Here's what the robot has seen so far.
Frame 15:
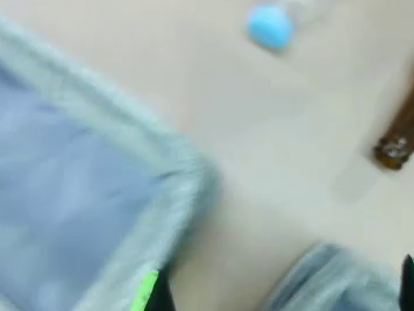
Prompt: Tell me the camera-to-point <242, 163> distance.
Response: 0.310 m

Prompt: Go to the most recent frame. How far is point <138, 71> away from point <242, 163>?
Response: 0.108 m

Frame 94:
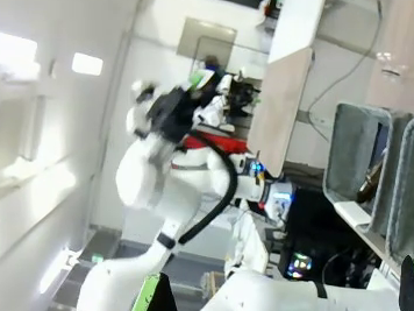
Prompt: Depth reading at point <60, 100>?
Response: 4.049 m

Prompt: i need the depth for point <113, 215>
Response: 6.477 m

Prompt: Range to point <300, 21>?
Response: 2.179 m

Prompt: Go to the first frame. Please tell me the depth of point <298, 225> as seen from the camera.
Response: 0.302 m

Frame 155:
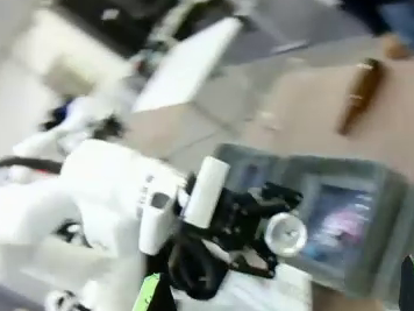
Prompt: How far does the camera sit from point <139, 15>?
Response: 6.866 m

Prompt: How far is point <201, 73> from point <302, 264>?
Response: 1.569 m

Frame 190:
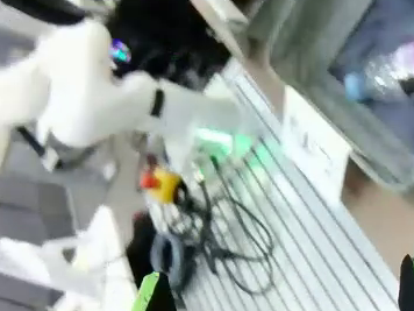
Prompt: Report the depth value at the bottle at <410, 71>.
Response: 0.408 m

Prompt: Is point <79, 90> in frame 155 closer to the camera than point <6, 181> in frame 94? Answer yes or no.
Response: no

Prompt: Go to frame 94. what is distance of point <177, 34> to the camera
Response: 6.462 m

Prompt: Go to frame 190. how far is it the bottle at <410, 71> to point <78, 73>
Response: 0.560 m

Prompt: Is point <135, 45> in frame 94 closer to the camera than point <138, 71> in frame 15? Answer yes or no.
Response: no

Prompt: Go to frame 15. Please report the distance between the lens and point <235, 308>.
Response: 0.296 m

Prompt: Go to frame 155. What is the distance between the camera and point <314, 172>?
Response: 0.893 m

